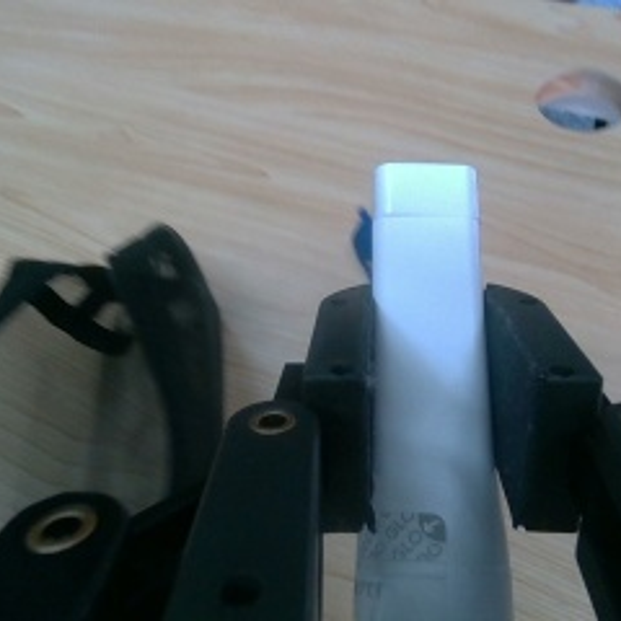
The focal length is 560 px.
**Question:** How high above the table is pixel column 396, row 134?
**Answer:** roughly 0.0 cm

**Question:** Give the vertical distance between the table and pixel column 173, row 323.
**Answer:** roughly 5.6 cm

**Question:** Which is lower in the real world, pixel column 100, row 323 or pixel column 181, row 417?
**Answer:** pixel column 100, row 323

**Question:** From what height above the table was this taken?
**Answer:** roughly 21.1 cm

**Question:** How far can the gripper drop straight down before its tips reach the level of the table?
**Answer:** roughly 11.1 cm

